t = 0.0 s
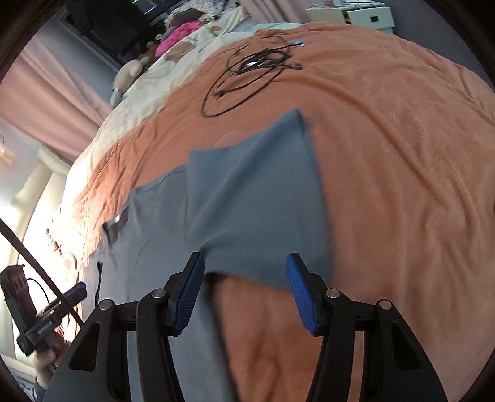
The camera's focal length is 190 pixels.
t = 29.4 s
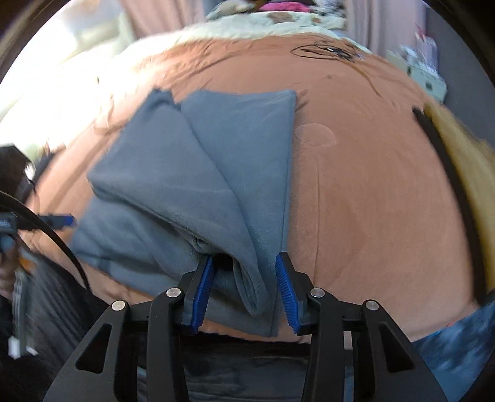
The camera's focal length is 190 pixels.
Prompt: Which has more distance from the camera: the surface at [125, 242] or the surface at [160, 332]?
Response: surface at [125, 242]

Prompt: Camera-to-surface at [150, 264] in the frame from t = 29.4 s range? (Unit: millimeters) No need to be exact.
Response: 151

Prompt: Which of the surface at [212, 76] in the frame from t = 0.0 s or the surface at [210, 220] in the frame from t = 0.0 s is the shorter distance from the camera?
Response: surface at [210, 220] in the frame from t = 0.0 s

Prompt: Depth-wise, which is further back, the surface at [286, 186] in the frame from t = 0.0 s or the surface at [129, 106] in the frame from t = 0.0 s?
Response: surface at [129, 106] in the frame from t = 0.0 s

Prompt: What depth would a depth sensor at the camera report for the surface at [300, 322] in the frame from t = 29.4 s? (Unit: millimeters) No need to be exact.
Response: 63

